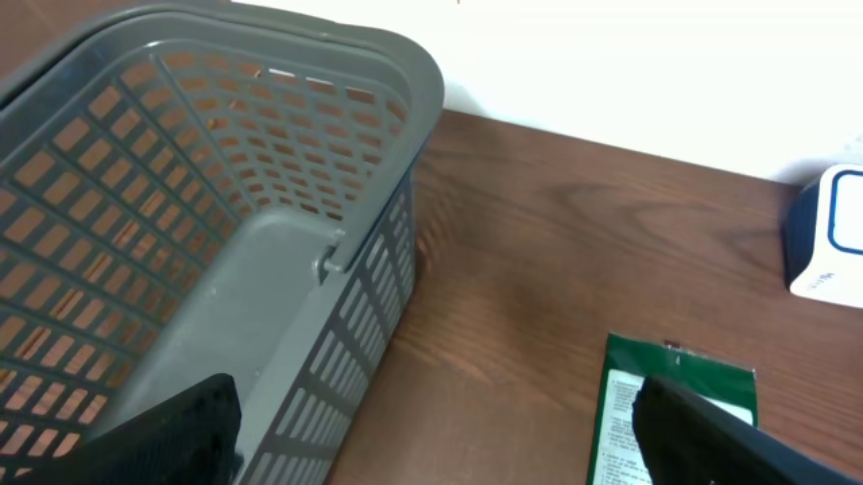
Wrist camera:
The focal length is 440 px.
Q1. Which horizontal direction does the green packet at (720, 381) take toward the grey plastic basket at (217, 127) in this image, right or left?
A) left B) right
A1. A

Q2. To put the green packet at (720, 381) at the grey plastic basket at (217, 127), which way in the frame must it move? Pick up or down.
A) up B) down
A2. A

Q3. gripper goes 100 millimetres forward, fingertips short of the green packet at (720, 381)?
A) Yes B) No
A3. A

